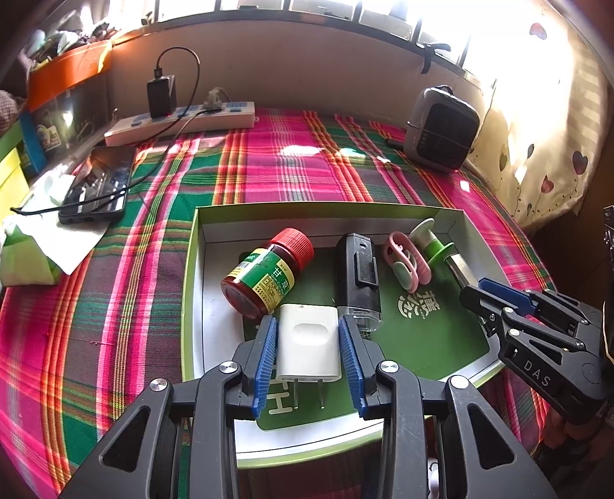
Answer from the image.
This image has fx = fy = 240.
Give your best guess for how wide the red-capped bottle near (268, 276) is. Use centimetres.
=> Around 3.0cm
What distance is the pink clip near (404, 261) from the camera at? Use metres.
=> Around 0.164m
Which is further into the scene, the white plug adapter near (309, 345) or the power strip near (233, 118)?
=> The power strip
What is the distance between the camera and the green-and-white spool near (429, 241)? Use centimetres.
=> Around 17.1cm
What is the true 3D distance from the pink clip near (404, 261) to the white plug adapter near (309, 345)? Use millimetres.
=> Around 97mm
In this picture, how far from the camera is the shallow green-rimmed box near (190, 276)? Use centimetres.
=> Around 11.6cm
